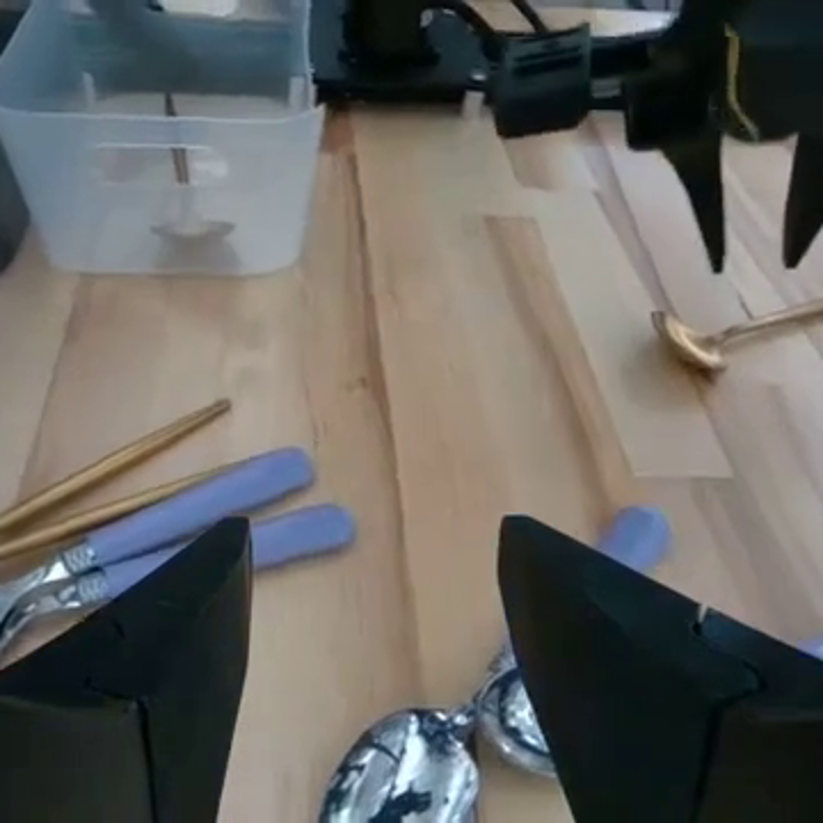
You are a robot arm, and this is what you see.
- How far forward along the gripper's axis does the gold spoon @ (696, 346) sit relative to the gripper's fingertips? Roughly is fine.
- ~22 centimetres
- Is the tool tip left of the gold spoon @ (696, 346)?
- yes
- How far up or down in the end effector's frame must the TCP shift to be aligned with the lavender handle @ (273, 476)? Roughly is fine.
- down by 6 centimetres
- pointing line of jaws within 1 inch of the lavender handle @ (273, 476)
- no
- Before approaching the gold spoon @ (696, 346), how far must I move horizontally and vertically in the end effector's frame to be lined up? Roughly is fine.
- right by 15 centimetres and down by 3 centimetres
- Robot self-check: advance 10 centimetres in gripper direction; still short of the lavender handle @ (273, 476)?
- yes
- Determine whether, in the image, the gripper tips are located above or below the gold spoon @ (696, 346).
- below
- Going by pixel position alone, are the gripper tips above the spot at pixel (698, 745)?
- yes
